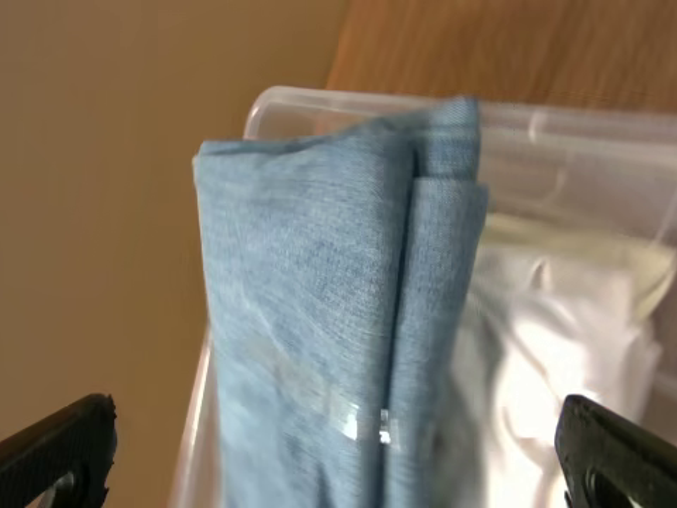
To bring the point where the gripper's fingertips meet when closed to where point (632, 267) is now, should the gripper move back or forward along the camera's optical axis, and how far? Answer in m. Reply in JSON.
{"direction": "forward", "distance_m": 0.116}

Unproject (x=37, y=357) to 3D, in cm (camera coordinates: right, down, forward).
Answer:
(-25.9, 8.9, 39.2)

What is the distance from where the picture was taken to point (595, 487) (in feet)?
0.27

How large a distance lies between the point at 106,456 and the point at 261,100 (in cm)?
37.2

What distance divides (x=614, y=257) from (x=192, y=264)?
355 mm

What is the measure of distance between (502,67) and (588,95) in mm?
66

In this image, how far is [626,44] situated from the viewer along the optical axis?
242 mm

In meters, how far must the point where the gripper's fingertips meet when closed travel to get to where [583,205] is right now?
0.22

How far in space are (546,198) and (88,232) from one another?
34.7 centimetres

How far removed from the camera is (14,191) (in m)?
0.34

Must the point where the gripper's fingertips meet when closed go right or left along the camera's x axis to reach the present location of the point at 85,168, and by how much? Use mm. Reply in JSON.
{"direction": "left", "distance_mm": 197}

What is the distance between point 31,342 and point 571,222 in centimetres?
42.2

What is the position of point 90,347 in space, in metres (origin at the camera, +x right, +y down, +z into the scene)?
(-0.226, 0.086, 0.417)

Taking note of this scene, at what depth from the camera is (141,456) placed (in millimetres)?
500

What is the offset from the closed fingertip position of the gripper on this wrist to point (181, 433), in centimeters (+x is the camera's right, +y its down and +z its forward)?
(-17.8, 17.1, 42.4)

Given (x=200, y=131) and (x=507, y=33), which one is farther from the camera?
(x=200, y=131)

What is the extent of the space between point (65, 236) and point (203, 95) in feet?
0.53

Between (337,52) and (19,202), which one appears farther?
(337,52)

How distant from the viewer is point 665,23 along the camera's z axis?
0.23 metres

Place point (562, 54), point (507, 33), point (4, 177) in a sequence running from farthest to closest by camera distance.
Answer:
1. point (4, 177)
2. point (507, 33)
3. point (562, 54)

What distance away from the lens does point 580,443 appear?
0.09m

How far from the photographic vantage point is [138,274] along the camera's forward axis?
0.42 metres

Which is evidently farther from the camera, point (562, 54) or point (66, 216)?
point (66, 216)

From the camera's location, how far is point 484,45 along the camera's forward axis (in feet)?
1.03

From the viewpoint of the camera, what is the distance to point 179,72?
0.37 meters

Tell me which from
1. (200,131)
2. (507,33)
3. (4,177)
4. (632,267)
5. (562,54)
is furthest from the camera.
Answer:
(200,131)

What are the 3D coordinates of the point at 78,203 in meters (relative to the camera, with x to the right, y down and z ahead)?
(-0.207, -0.040, 0.364)
